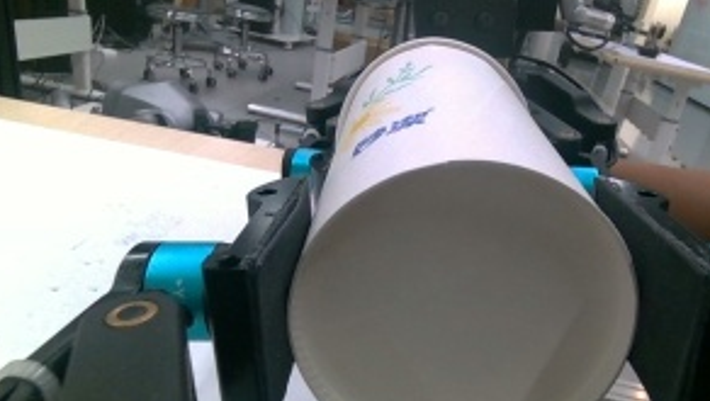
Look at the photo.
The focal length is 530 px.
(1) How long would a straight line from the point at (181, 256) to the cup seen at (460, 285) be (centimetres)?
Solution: 4.4 cm
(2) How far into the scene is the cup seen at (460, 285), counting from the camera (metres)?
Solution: 0.079 m
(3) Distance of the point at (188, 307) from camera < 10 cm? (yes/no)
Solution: yes
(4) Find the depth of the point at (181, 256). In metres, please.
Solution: 0.086 m
